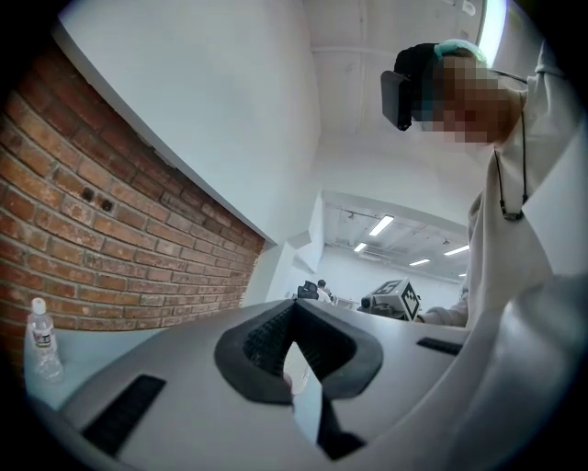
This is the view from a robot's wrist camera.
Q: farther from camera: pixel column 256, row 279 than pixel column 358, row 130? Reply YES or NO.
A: NO
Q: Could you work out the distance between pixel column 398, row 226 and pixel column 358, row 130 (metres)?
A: 3.07 metres
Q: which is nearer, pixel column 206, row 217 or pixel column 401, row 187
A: Pixel column 206, row 217
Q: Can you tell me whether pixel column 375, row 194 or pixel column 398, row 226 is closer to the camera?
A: Pixel column 375, row 194
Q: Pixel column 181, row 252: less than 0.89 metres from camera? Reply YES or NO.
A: YES
